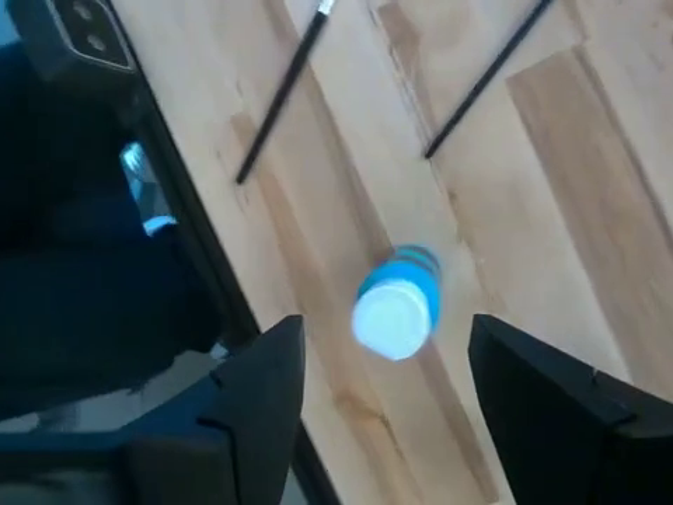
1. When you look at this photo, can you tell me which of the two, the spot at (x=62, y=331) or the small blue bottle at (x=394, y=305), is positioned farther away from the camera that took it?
spot at (x=62, y=331)
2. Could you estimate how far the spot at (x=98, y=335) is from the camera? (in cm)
59.4
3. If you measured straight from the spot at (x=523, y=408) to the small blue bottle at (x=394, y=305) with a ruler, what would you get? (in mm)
82
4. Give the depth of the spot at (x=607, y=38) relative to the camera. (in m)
0.214
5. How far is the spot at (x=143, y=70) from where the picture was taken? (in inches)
10.8
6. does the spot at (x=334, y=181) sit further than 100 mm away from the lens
yes
